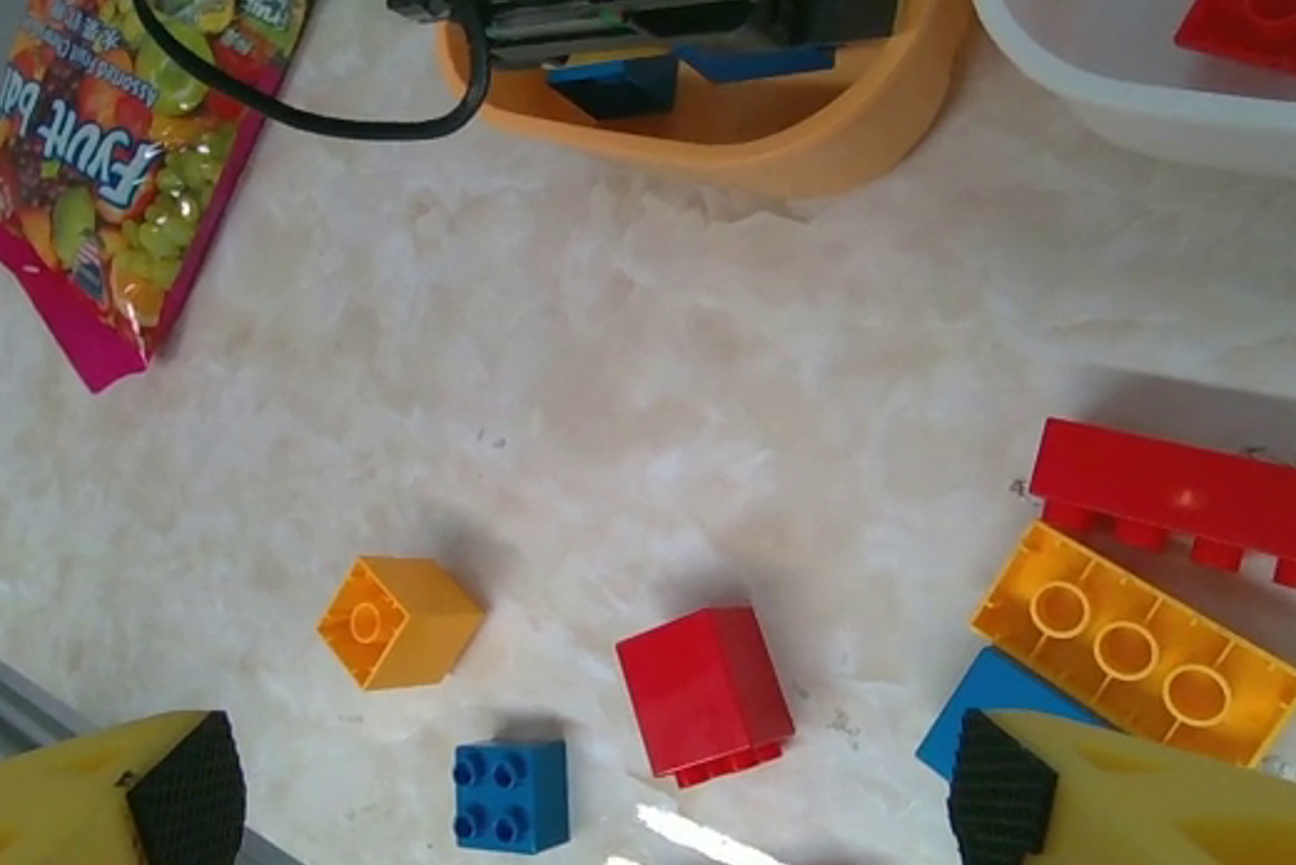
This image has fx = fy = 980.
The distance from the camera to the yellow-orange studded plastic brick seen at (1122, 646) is 0.224 m.
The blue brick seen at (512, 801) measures 0.036 m across.
